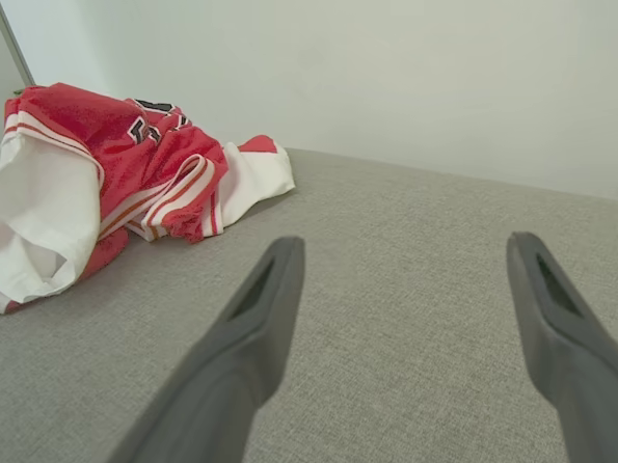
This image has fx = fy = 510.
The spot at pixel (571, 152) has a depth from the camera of 50.4 centimeters.
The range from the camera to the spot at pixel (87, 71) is 118.1 centimeters.
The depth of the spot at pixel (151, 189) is 43.0 centimeters.
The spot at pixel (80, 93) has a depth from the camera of 42.0 centimeters.
